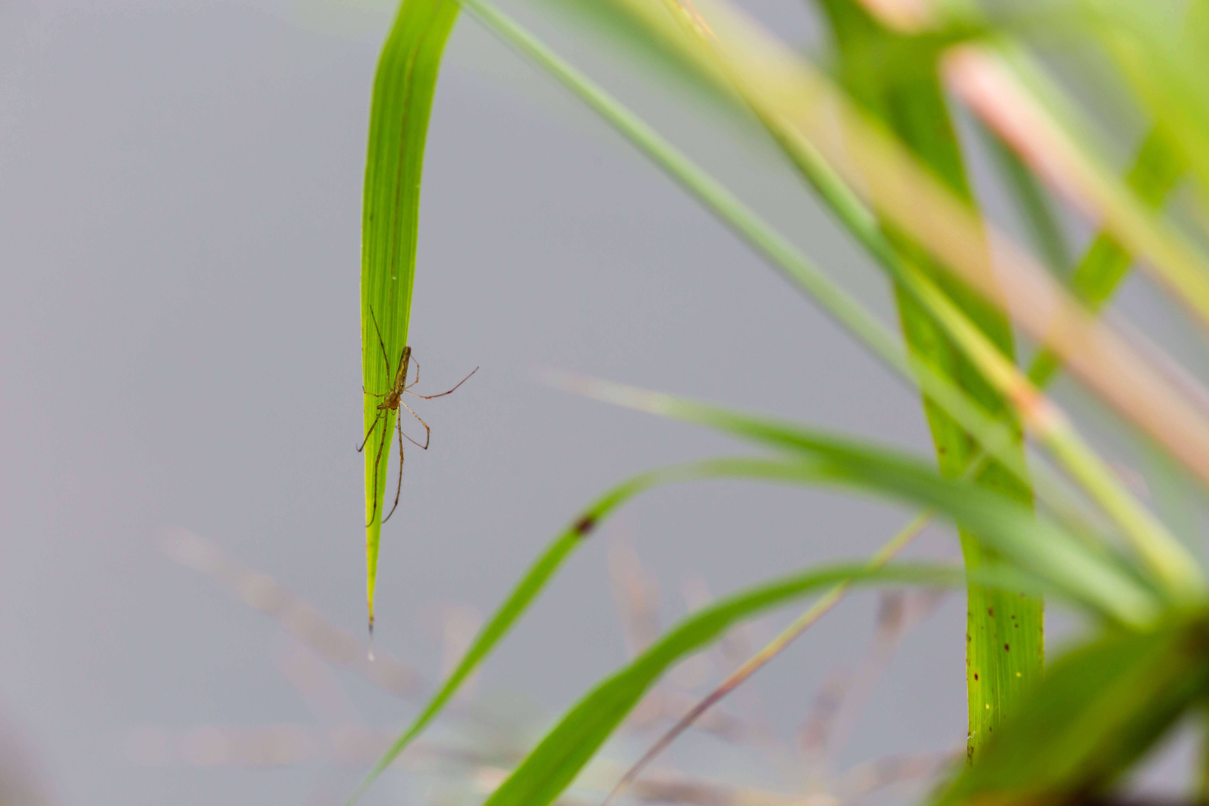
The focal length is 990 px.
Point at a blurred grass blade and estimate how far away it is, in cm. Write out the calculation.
Position in the image: (916, 490)
Edges: (559, 383), (1153, 596)
Apparent size = √((1153 − 559)² + (596 − 383)²) = 631 px
True size ≈ 9.5 cm
Depth = focal length × true size ÷ apparent size = 990 × 9.5 ÷ 631 = 14.9 cm
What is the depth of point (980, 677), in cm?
18.4
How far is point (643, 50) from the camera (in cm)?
14.8
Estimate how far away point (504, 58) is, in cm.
17.5
